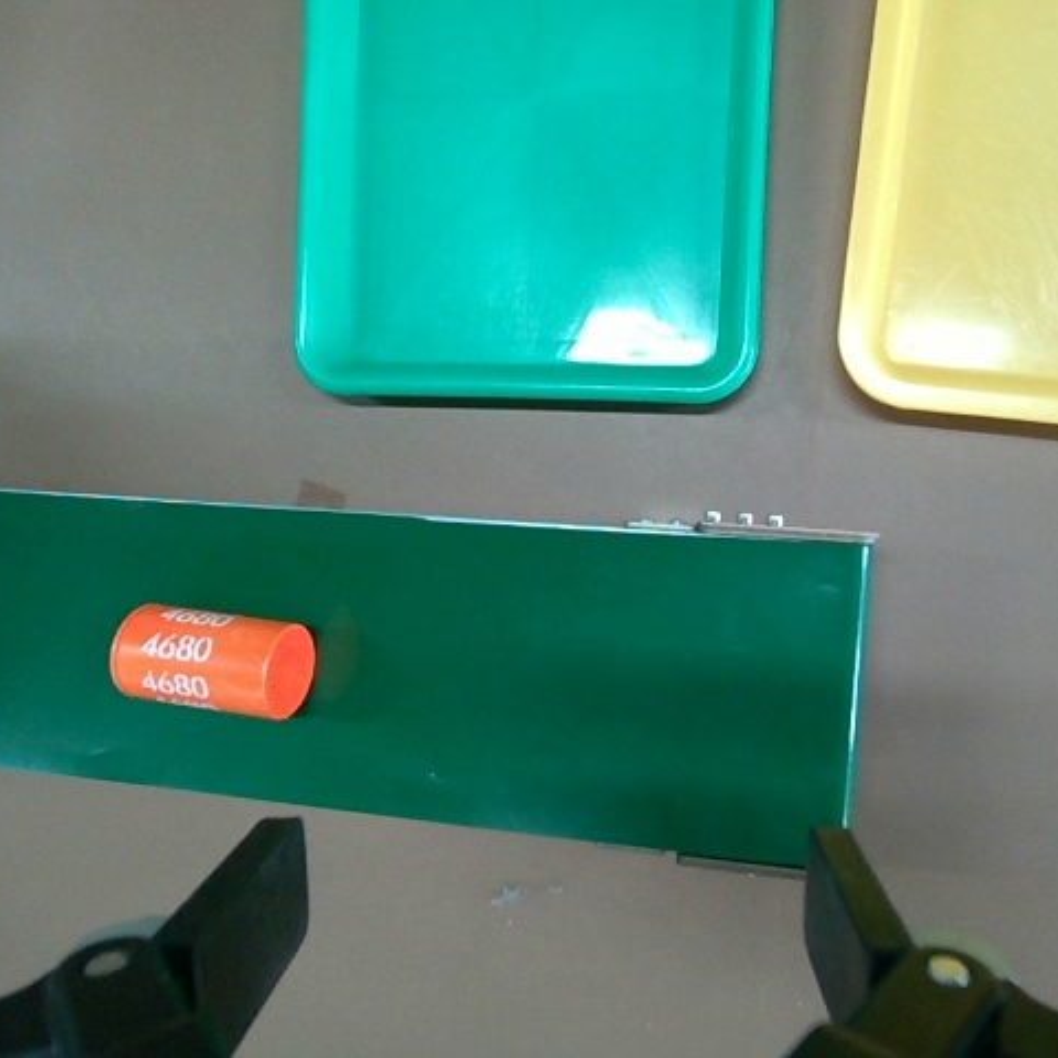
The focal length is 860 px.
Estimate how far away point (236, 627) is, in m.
0.413
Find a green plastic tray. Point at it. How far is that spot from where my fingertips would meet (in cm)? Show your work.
Where the fingertips would meet: pixel (564, 843), depth ≈ 16.4 cm
Green plastic tray: pixel (534, 175), depth ≈ 46.8 cm
Ahead = object depth - fingertip depth = 46.8 - 16.4 = 30.4 cm
Right of the fingertips ≈ -3.7 cm
Down from the fingertips ≈ -25.7 cm
Total distance = sqrt(ahead^2 + right^2 + down^2) = sqrt(30.4^2 + (-3.7)^2 + (-25.7)^2) = 40.0 cm
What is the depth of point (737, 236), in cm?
43.9
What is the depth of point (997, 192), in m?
0.428
